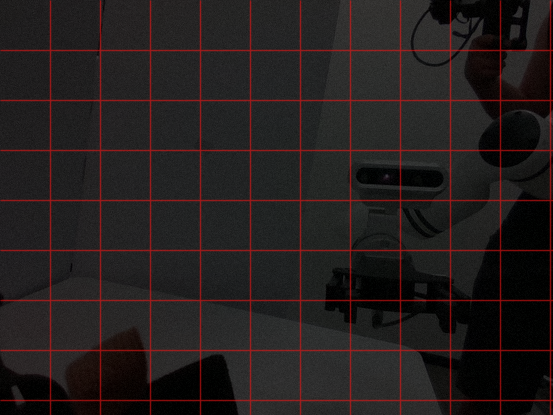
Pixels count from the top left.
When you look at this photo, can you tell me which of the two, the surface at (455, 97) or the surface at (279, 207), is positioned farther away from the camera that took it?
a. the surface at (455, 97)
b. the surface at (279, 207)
a.

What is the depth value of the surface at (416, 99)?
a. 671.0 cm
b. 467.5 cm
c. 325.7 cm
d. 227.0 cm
d.

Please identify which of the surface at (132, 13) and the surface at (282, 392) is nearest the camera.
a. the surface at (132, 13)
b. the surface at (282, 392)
b.

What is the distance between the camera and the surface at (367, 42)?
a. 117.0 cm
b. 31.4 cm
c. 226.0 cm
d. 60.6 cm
c.

